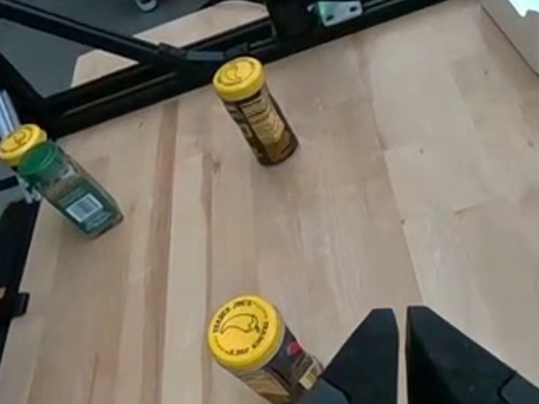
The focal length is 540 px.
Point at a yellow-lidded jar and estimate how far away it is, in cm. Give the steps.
Location: (254, 346)
Endpoints: (237, 375), (286, 327)
Apparent span = √((286 − 237)² + (375 − 327)²) = 69 px
True span ≈ 4.3 cm
Distance from the camera = focal length × true span / apparent span = 540 × 4.3 / 69 = 33.7 cm
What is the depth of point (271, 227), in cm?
53.3
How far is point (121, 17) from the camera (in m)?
2.666
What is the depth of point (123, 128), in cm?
70.2
